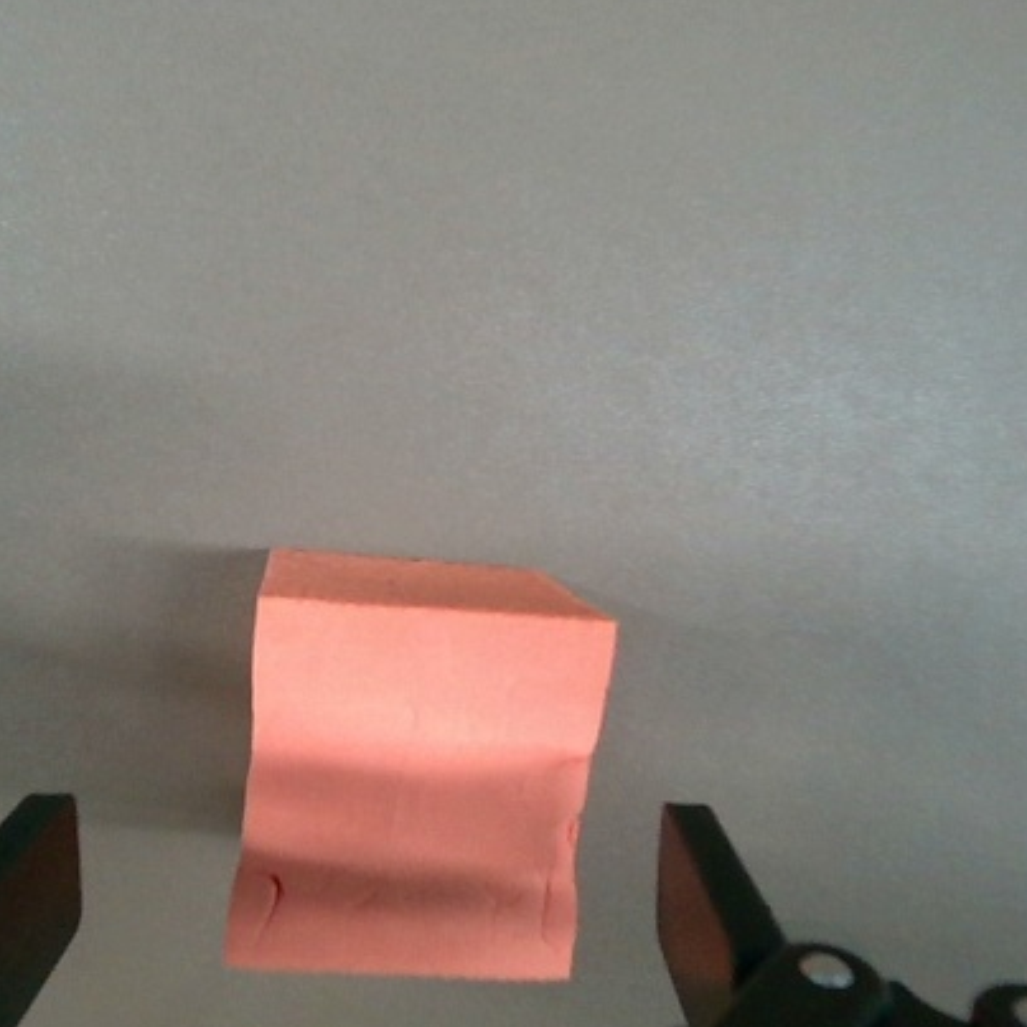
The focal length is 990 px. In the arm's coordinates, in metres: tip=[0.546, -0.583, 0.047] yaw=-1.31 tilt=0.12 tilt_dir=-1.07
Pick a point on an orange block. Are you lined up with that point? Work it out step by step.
Orange block: pixel (423, 763)
Spot straight below the gripper: (370, 858)
Error right in the image ≈ 0.009 m
Error up in the image ≈ 0.017 m
Image right, in the arm's axes = (cos(yaw), sin(yaw)) = (cos(-1.31), sin(-1.31)) = (0.258, -0.966)
Image up, in the arm's axes = (-sin(yaw), cos(yaw)) = (0.966, 0.258)
Move = error right × image right + error up × image up = 0.009 × (0.258, -0.966) + 0.017 × (0.966, 0.258) = (0.019, -0.004) m
New position = tip + move = (0.546, -0.583) + (0.019, -0.004) = (0.565, -0.587) m
Length of the move = √(0.019² + (-0.004)²) = 0.019 m
Lined up (within 0.02 m)? 0.019 < 0.02, so yes
